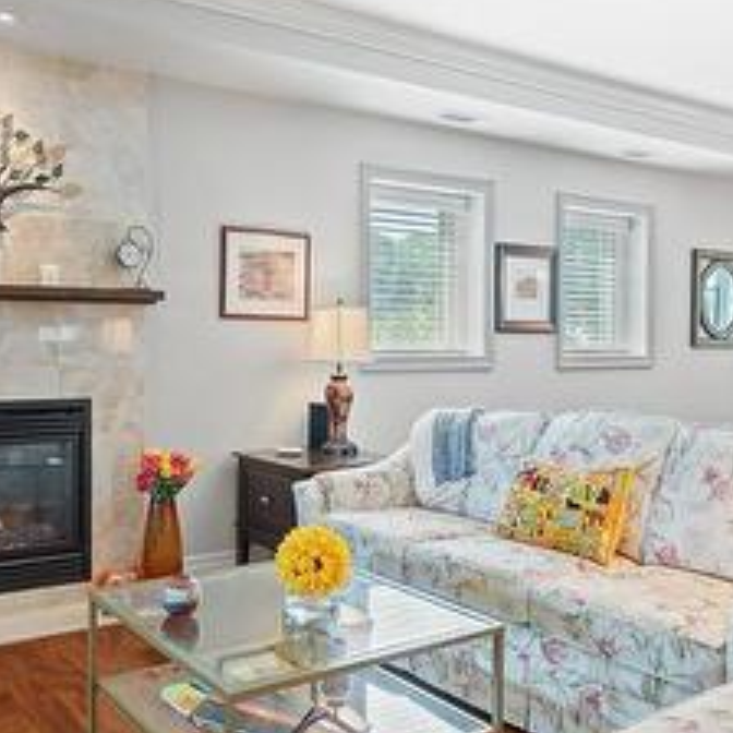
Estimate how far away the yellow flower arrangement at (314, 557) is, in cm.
210.0
